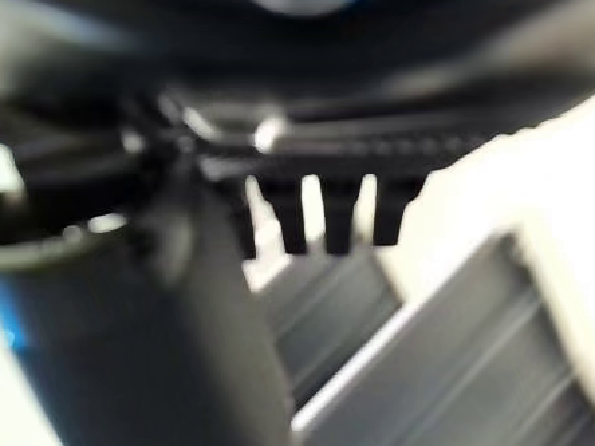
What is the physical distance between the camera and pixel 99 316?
0.064 metres

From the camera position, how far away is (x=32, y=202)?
66 mm

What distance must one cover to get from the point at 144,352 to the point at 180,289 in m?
0.011

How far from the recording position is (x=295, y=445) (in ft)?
0.303

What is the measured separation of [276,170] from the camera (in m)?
0.073

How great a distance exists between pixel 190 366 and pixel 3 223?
3.7 centimetres

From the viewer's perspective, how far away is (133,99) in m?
0.056

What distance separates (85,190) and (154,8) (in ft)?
0.098

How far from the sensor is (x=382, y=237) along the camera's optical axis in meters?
0.120

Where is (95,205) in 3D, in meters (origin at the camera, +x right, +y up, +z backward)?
(-0.031, 0.002, -0.066)

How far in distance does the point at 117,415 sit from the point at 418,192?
0.272ft

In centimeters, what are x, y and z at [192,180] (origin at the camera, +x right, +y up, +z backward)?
(-1.8, 0.7, -7.1)

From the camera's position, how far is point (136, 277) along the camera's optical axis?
6.5 centimetres

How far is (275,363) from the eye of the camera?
87 mm

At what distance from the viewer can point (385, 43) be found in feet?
0.159

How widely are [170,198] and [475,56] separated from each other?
48 mm

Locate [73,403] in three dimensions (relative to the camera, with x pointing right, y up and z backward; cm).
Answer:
(-3.7, -3.0, -6.9)

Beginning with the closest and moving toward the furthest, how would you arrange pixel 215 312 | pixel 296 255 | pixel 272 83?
pixel 272 83, pixel 215 312, pixel 296 255

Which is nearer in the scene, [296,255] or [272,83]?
[272,83]

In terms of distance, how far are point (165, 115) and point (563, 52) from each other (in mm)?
52

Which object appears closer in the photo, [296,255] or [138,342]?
[138,342]

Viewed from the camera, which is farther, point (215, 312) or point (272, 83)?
point (215, 312)

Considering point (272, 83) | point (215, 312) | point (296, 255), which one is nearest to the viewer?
point (272, 83)
